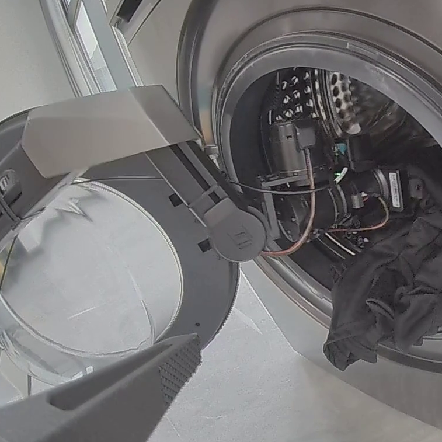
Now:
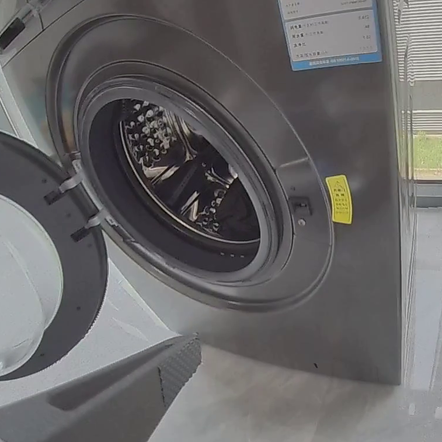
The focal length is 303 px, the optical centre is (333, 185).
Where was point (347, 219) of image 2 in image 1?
out of view
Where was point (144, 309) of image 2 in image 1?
[268, 319]
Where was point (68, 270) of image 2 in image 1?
[190, 282]
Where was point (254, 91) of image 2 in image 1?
out of view
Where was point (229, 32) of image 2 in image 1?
out of view
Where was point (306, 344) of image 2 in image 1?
out of view
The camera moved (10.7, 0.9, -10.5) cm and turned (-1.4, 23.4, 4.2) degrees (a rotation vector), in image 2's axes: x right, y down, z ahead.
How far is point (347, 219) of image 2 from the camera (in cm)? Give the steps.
Match in image 1: out of view, so can't triangulate
Depth by eye ≈ 29.6 cm
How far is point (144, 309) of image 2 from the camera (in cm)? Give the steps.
Match in image 1: (268, 319)
Lens distortion: too large to triangulate
Depth by eye ≈ 78.5 cm
